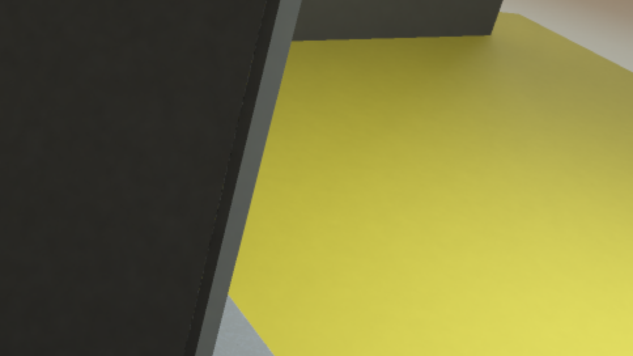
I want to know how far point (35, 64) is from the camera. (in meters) 0.502 metres.
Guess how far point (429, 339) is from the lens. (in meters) 2.261 metres.
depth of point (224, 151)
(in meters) 0.512 metres.
